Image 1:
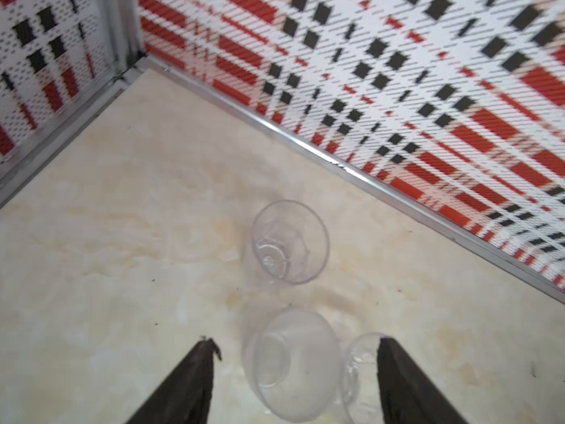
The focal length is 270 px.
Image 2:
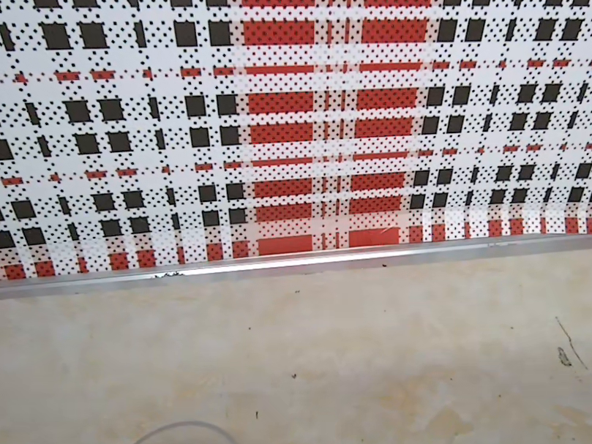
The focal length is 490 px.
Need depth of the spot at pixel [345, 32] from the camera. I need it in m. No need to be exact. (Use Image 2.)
0.49
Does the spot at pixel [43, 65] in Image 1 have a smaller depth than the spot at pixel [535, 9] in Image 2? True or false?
True
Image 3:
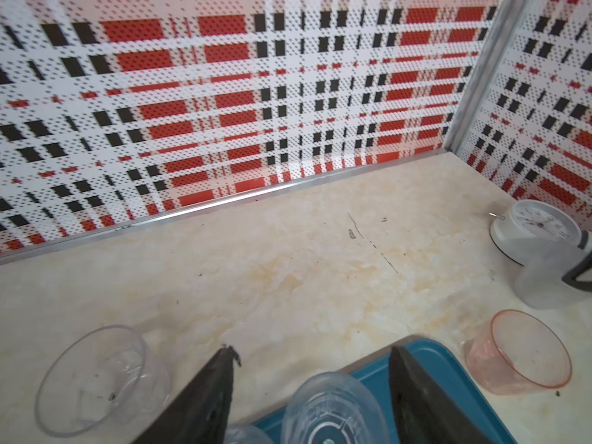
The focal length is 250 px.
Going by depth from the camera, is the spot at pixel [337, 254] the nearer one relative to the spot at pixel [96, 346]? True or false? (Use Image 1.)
False
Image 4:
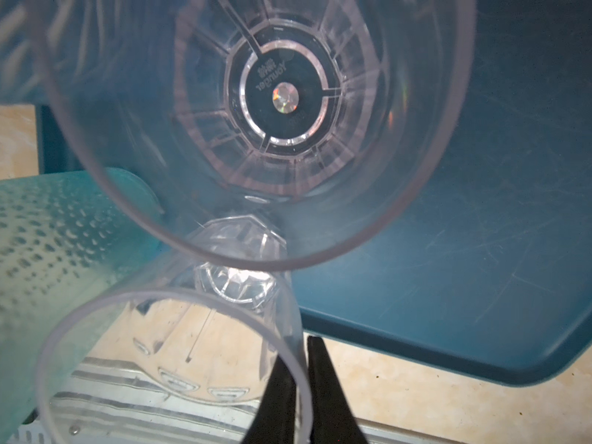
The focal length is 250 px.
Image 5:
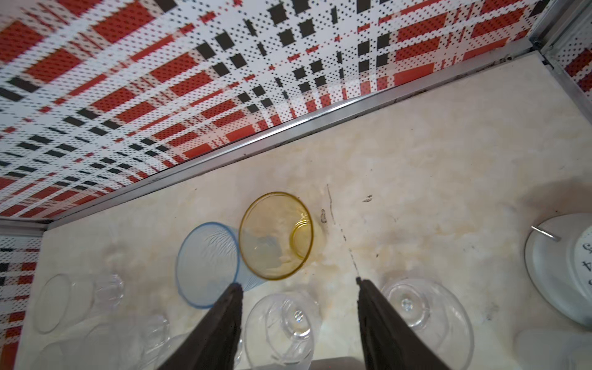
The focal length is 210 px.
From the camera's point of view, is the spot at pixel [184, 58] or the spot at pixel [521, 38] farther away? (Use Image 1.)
spot at pixel [184, 58]
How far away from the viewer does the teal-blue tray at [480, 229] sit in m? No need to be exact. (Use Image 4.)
0.16
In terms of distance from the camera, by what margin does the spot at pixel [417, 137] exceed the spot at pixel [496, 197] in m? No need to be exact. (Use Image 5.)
0.05
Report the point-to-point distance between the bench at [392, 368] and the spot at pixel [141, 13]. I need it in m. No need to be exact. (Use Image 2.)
0.38
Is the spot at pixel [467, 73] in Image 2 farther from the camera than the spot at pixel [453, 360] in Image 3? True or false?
True
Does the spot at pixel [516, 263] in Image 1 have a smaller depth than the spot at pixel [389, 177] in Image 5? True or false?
False
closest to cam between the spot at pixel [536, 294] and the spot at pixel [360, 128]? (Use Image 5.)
spot at pixel [536, 294]
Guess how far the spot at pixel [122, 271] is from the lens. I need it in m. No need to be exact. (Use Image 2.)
0.60
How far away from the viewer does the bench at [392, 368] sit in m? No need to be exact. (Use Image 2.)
0.46
